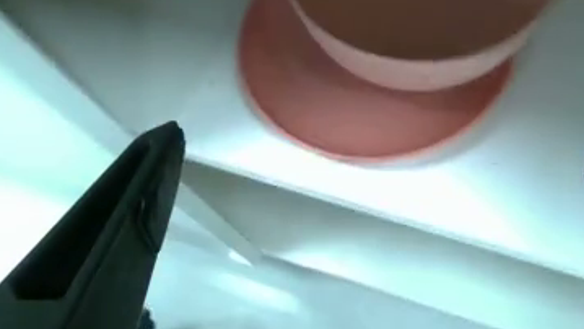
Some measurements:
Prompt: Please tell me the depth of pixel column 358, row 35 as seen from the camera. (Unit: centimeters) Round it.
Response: about 30 centimeters

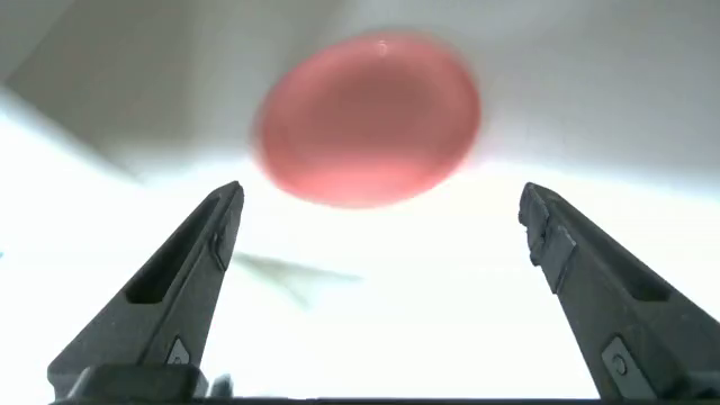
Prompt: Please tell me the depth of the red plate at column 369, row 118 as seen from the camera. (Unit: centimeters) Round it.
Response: about 27 centimeters

